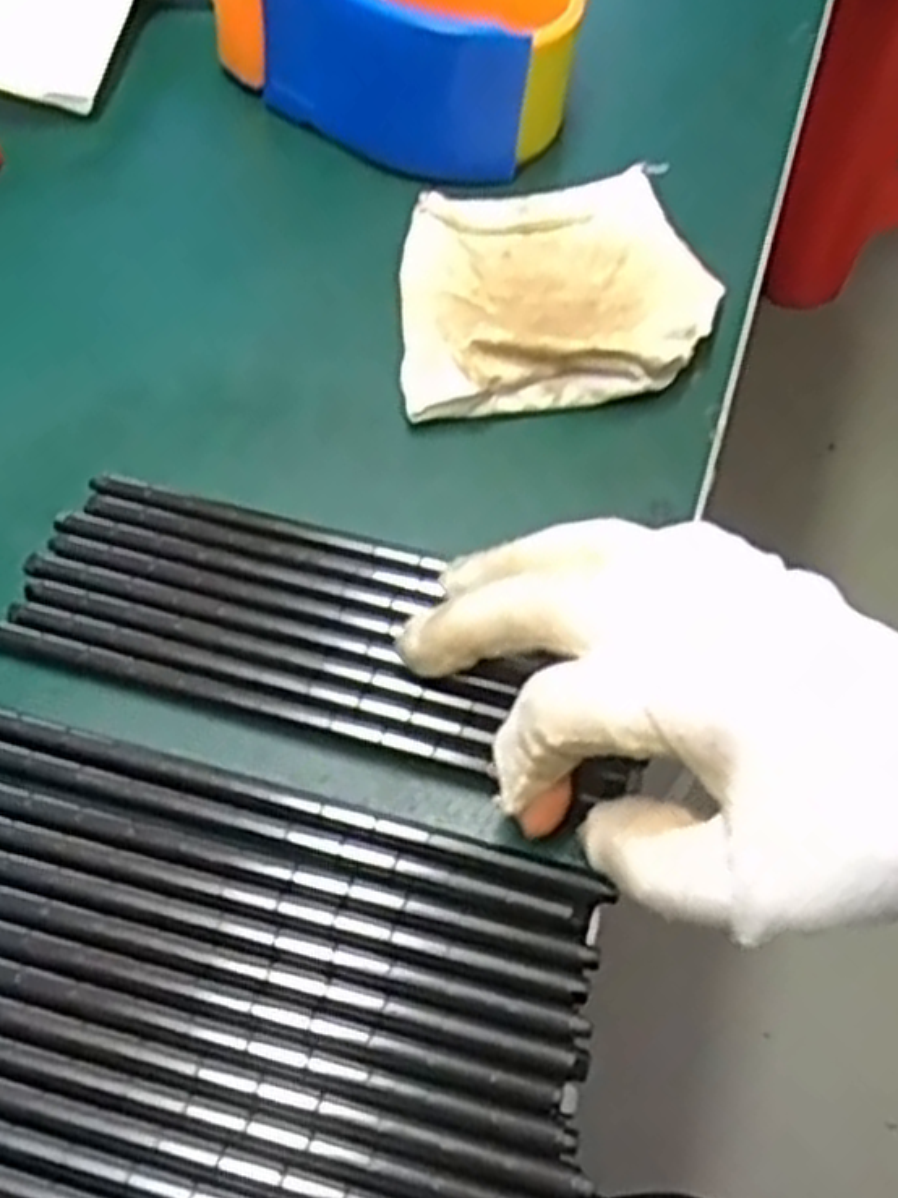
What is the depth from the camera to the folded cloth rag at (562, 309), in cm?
39.4
